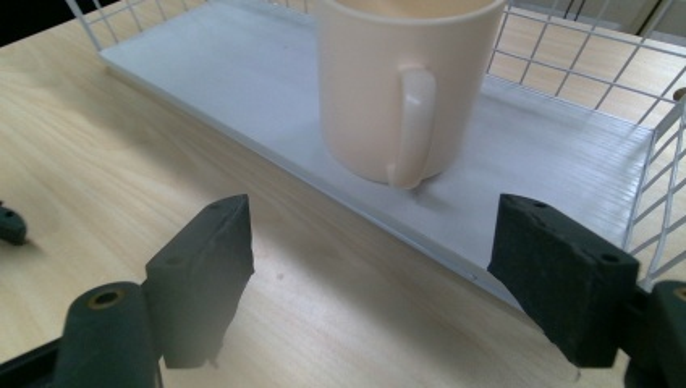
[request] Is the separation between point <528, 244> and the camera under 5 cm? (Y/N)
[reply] N
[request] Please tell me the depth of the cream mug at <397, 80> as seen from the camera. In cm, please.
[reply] 14.1 cm
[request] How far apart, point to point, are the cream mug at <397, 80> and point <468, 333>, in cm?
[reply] 11.6 cm
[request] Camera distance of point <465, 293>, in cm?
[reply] 17.0 cm
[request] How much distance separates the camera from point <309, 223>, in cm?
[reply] 19.9 cm
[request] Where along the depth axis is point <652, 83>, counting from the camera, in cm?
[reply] 27.7 cm
